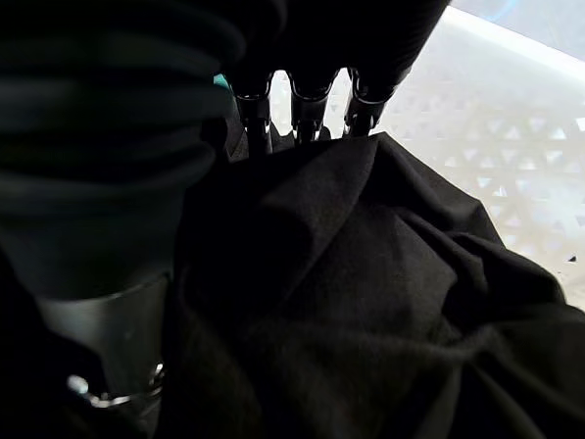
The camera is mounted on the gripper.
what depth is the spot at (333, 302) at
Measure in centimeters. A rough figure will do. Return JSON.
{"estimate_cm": 8}
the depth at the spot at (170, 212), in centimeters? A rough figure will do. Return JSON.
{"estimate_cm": 7}
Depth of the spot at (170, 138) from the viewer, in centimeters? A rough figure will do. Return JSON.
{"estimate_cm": 6}
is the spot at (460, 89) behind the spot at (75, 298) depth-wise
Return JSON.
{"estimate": true}
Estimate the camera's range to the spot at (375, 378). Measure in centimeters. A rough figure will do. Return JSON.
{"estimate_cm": 7}
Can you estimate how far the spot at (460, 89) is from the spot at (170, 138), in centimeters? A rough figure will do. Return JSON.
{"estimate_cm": 21}
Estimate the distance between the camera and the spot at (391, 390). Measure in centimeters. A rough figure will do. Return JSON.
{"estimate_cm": 7}
